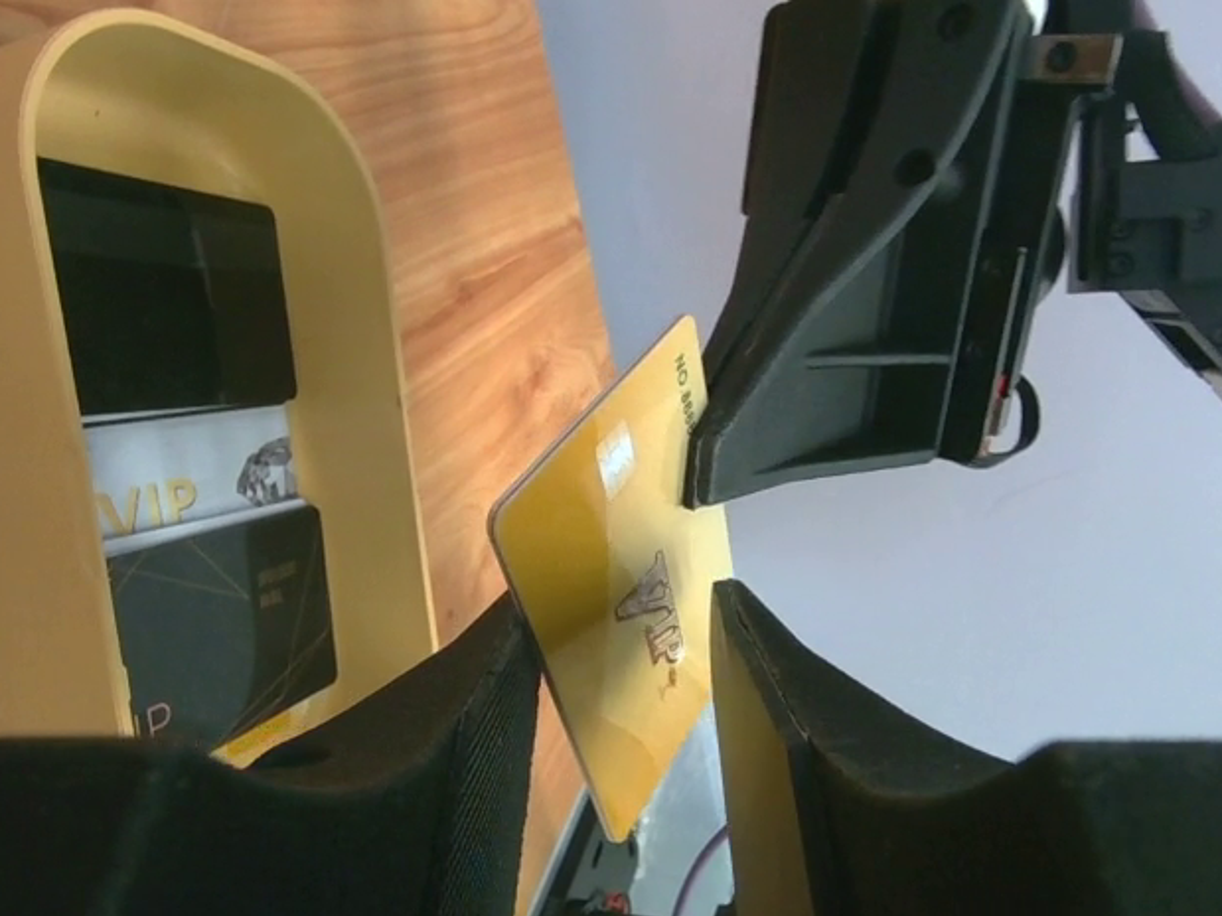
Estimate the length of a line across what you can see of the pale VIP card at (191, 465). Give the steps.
Actual size ≈ 2.6 cm
Edge pixels: (185, 417), (199, 521)
Size in pixels = √((199 − 185)² + (521 − 417)²) = 105 px
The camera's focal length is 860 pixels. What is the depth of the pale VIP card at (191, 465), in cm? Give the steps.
Depth = focal length × actual size ÷ size in pixels = 860 × 2.6 ÷ 105 = 21.3 cm
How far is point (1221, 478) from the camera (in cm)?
51.2
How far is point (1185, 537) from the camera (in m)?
0.537
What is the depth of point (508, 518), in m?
0.111
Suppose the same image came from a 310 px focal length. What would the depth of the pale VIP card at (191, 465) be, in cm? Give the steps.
Depth = focal length × actual size ÷ size in pixels = 310 × 2.6 ÷ 105 = 7.7 cm
